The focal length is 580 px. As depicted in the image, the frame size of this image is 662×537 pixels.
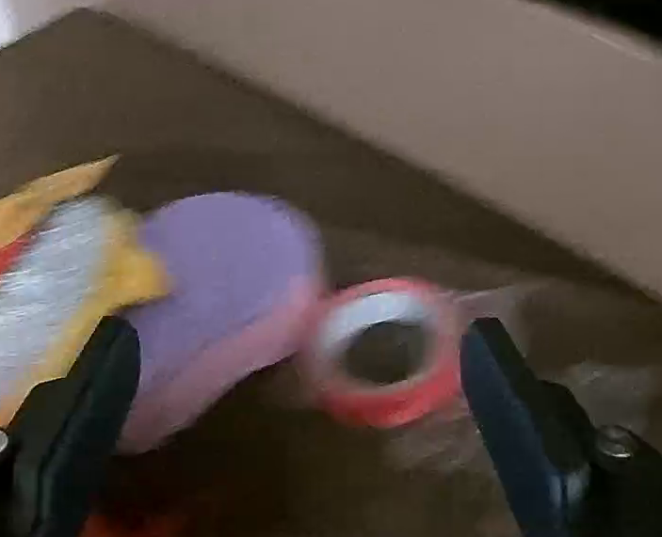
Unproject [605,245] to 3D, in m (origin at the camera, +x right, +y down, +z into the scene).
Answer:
(0.111, -0.006, 0.216)

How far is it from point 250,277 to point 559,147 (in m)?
0.125

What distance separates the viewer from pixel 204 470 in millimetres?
177

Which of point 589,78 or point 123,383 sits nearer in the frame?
point 123,383

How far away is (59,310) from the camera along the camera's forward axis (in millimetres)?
162

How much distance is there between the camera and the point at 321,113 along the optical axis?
29.6 cm

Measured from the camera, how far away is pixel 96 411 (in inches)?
3.47

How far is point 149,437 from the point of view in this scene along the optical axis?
0.585ft

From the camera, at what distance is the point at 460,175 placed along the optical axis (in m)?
0.252

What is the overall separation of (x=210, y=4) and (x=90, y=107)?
94 millimetres

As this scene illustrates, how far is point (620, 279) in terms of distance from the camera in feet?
0.706

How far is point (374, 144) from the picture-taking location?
27.8 cm

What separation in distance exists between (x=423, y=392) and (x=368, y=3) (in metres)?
0.160

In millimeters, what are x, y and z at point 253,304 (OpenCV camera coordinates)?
(-24, 12, 183)

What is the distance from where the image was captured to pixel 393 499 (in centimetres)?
16.9

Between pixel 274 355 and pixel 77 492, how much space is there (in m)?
0.118

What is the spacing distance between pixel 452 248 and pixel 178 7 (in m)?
0.237

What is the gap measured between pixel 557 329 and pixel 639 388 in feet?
0.129

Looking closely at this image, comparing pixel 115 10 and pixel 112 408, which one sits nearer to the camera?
pixel 112 408

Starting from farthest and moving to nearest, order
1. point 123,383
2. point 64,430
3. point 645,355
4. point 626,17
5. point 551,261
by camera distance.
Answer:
point 551,261 > point 645,355 > point 626,17 > point 123,383 > point 64,430

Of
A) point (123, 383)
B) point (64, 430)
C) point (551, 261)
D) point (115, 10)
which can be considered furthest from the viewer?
point (115, 10)

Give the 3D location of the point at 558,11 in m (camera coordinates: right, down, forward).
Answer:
(0.080, -0.085, 0.173)

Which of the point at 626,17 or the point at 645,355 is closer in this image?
the point at 626,17
